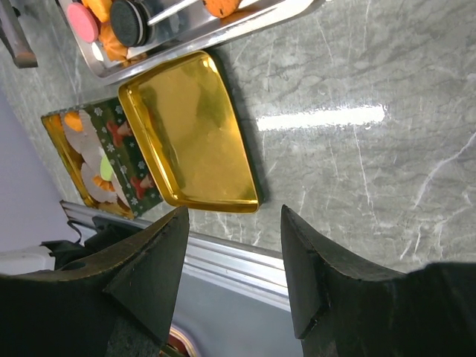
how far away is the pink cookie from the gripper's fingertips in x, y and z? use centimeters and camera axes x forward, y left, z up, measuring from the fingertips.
19.8, 18.9, 20.7
